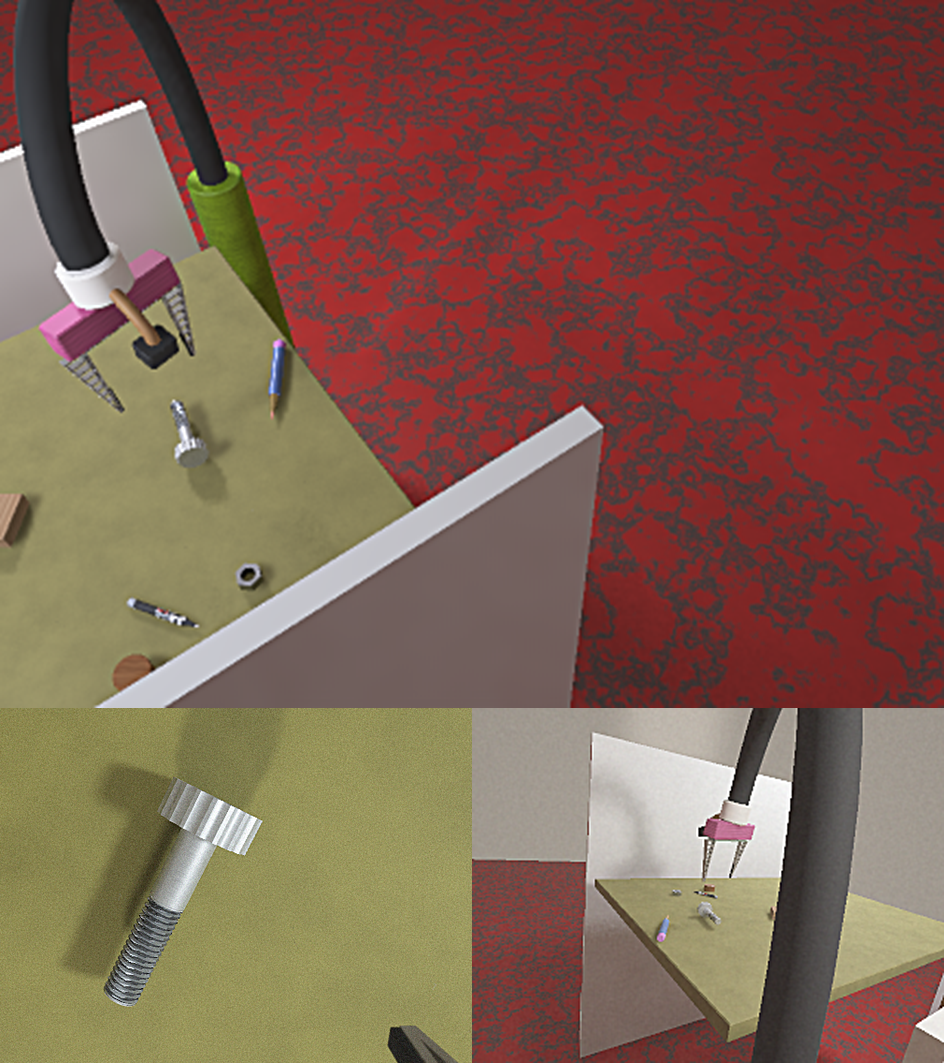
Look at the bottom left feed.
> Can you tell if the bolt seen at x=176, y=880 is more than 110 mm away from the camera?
yes
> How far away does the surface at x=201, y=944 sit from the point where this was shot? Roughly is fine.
216 mm
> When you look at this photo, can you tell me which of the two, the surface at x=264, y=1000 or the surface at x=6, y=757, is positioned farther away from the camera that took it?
the surface at x=264, y=1000
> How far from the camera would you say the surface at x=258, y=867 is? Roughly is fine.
211 mm
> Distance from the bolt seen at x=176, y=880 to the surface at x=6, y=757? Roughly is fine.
90 mm
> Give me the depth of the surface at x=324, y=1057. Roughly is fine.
236 mm
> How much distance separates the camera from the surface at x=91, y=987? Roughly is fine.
215 mm
